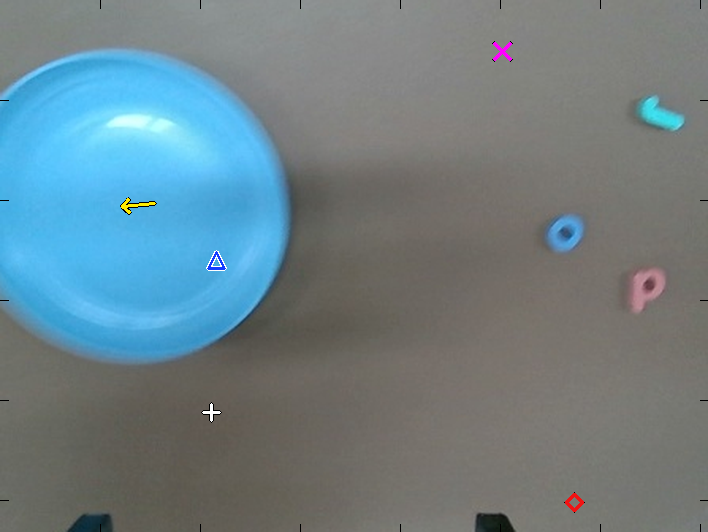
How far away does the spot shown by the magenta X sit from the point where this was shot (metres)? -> 0.414
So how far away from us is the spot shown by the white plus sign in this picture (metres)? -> 0.455
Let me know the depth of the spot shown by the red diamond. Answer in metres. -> 0.524
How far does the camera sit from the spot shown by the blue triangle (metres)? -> 0.418
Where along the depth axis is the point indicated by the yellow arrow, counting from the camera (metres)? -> 0.401
